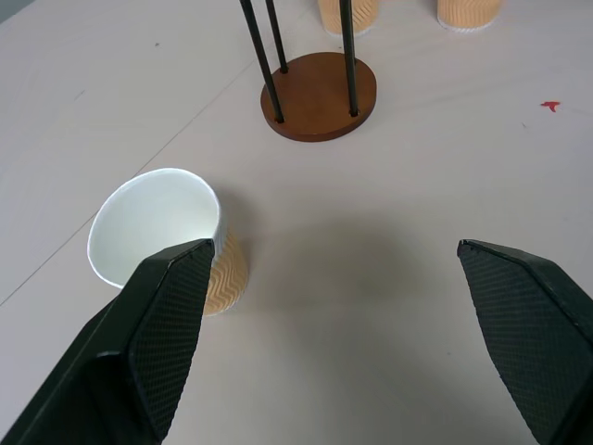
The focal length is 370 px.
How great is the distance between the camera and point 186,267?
83 millimetres

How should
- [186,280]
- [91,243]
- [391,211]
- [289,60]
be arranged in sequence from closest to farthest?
[186,280], [91,243], [391,211], [289,60]

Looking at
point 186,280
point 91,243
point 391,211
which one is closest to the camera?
point 186,280

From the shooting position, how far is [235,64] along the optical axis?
1.295ft

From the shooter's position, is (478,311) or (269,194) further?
(269,194)

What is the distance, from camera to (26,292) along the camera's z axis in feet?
1.027

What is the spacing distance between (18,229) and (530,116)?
0.469m

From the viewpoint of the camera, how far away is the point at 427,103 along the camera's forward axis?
0.315m

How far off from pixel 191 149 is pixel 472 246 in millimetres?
302

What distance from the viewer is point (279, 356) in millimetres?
238

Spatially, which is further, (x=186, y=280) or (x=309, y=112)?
(x=309, y=112)

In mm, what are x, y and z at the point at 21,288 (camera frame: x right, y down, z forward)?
(-241, 57, 316)

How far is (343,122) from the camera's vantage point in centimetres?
31.3

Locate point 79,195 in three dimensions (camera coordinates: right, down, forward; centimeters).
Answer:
(-21.3, -2.8, 35.4)

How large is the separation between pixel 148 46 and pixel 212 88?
13.9 cm

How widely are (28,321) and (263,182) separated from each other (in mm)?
226

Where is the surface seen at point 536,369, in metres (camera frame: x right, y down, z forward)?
(0.047, 0.029, 0.071)

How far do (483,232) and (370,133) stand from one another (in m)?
0.124

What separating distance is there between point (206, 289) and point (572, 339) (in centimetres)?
8.0

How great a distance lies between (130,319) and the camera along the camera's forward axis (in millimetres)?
62

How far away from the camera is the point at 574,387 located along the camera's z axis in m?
0.061

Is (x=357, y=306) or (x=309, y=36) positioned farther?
(x=309, y=36)

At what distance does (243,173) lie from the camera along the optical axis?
0.321 meters
